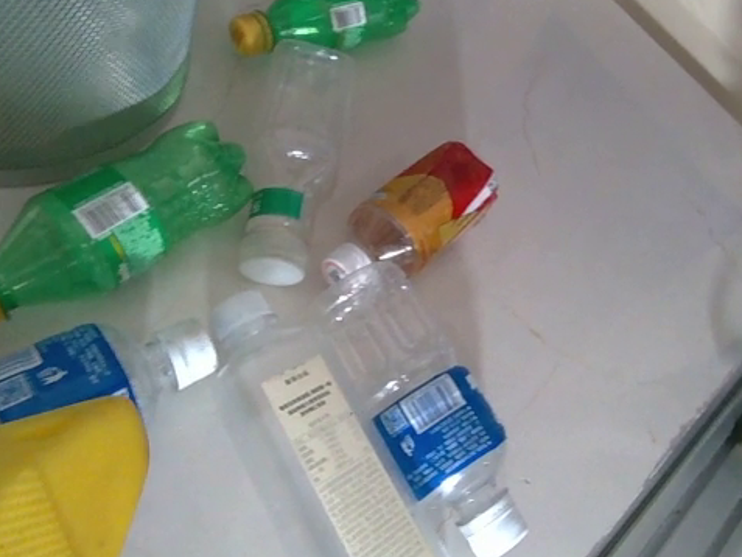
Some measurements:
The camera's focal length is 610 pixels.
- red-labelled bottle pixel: column 427, row 201
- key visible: nope
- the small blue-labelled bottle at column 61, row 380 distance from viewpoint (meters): 0.250
